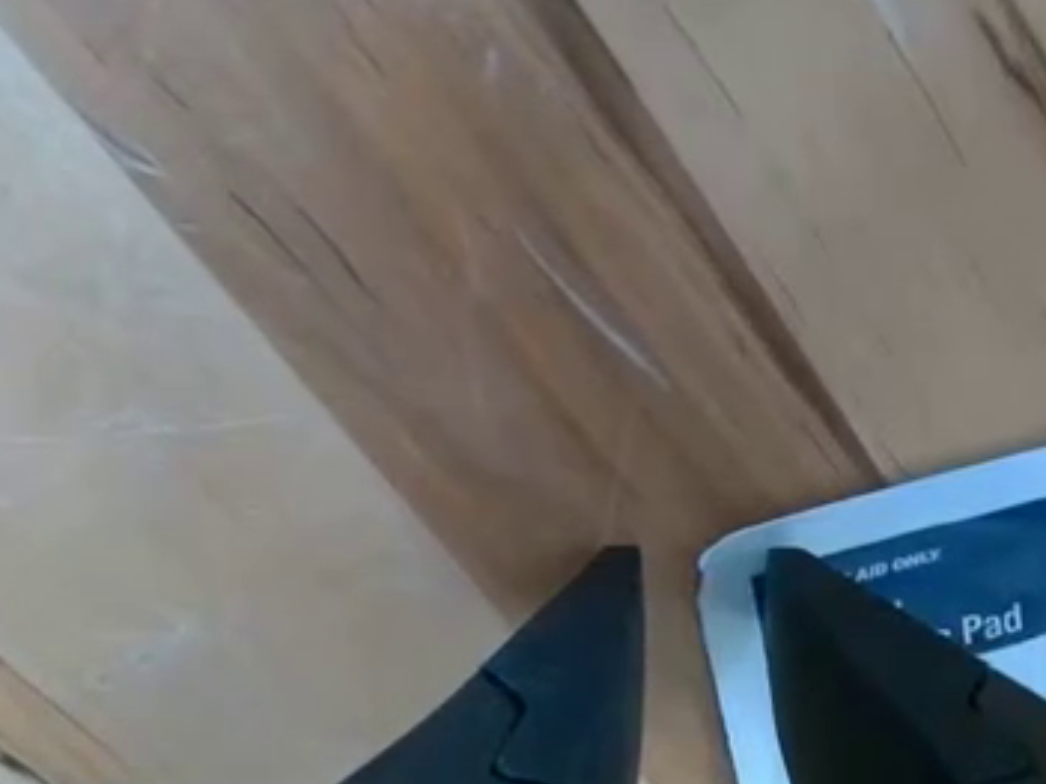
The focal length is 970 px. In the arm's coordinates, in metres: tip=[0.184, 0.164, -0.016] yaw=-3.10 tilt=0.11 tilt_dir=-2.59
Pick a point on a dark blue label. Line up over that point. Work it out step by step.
Dark blue label: pixel (967, 570)
Going straight down, the gripper lands at: (709, 581)
Error right in the picture ≈ 0.031 m
Error up in the picture ≈ -0.001 m
Picture right, in the arm's axes = (cos(yaw), sin(yaw)) = (cos(-3.10), sin(-3.10)) = (-0.999, -0.042)
Picture up, in the arm's axes = (-sin(yaw), cos(yaw)) = (0.042, -0.999)
Move = error right × picture right + error up × picture up = 0.031 × (-0.999, -0.042) + (-0.001) × (0.042, -0.999) = (-0.031, 0.000) m
Target = tip + move = (0.184, 0.164) + (-0.031, 0.000) = (0.153, 0.164) m
Length of the move = √((-0.031)² + 0.000²) = 0.031 m
Already lined up (within 0.02 m)? 0.031 ≥ 0.02, so no
